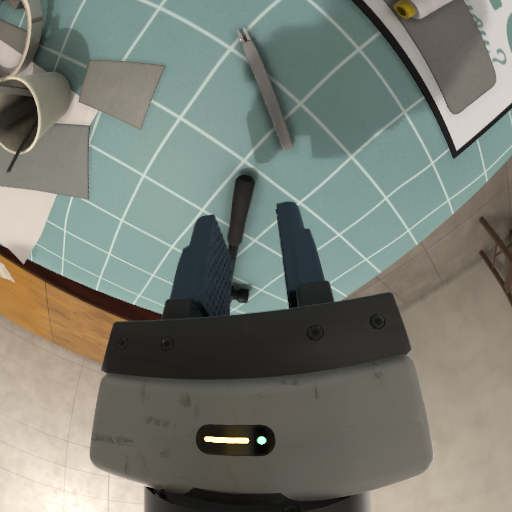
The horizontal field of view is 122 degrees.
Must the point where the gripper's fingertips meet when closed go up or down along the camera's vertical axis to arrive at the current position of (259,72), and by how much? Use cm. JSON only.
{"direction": "up", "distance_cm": 10.2}

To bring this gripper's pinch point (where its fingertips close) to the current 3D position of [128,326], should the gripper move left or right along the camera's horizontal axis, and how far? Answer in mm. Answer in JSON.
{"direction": "left", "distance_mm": 42}

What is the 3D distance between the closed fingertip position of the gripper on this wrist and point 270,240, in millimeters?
103

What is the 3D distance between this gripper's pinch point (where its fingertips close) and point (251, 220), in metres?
0.085

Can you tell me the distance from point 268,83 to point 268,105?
0.050 ft

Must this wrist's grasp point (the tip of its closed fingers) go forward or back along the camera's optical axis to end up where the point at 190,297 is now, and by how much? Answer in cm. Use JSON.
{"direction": "back", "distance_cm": 4.6}

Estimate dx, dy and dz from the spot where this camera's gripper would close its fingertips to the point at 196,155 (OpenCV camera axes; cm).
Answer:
(-4.2, -6.4, 3.5)

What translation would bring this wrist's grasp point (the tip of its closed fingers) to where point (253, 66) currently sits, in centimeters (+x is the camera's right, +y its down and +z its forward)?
(0.1, -10.4, -1.6)

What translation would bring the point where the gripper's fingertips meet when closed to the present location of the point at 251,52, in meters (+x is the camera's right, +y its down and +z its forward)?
(0.000, -0.111, -0.023)

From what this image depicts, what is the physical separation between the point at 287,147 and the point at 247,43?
7.8 centimetres

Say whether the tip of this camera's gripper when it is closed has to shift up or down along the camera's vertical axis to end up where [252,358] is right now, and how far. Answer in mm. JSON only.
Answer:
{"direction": "down", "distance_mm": 38}

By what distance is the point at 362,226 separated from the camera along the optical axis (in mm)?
220

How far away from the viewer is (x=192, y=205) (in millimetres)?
199

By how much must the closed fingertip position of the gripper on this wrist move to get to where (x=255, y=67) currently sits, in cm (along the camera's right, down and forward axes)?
(0.2, -10.4, -1.5)

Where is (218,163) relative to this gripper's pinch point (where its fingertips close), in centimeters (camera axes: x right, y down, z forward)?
(-2.6, -5.9, 4.1)

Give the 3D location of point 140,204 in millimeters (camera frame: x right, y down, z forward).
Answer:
(-103, -46, 195)

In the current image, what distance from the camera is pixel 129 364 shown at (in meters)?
0.062

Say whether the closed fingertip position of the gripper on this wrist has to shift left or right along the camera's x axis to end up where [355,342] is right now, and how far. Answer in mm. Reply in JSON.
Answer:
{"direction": "right", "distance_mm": 28}

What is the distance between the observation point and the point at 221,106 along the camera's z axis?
13.9 cm
